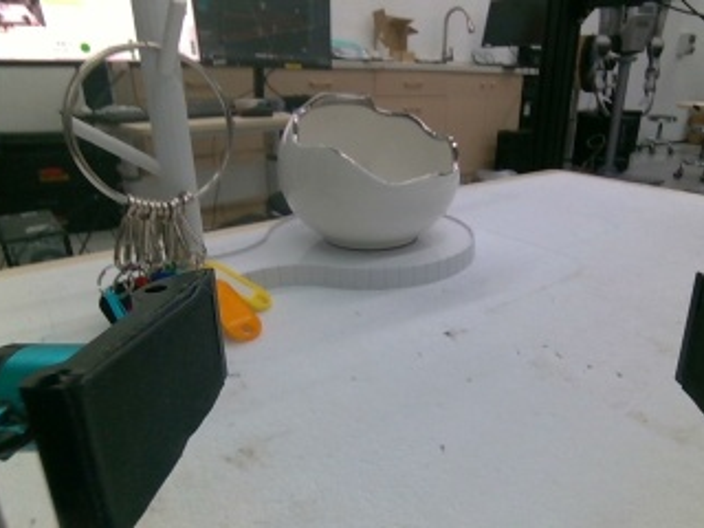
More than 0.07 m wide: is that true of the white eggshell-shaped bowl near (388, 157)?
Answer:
yes
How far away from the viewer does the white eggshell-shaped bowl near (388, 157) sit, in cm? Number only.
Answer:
40.6
